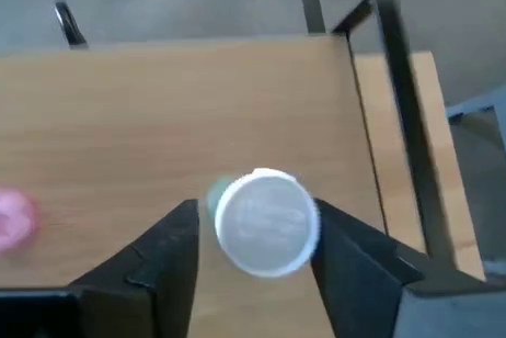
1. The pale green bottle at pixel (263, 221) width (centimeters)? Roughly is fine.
3 centimeters
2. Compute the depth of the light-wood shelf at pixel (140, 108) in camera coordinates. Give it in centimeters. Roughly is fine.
16 centimeters
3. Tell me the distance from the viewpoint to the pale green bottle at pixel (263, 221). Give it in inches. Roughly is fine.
3 inches
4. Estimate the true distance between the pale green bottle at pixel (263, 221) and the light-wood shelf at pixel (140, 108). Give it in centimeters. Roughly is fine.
9 centimeters
